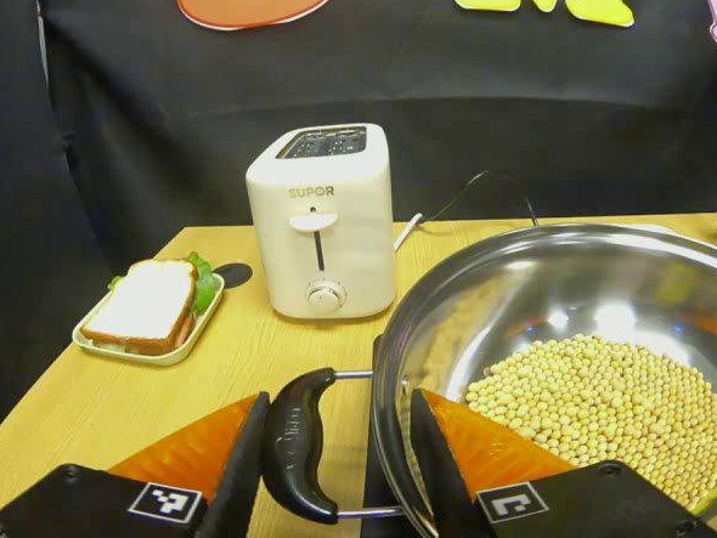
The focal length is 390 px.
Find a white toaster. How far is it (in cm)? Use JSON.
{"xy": [319, 181], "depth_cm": 32.7}
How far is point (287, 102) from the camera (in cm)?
60.5
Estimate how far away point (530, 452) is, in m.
0.08
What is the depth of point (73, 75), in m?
0.55
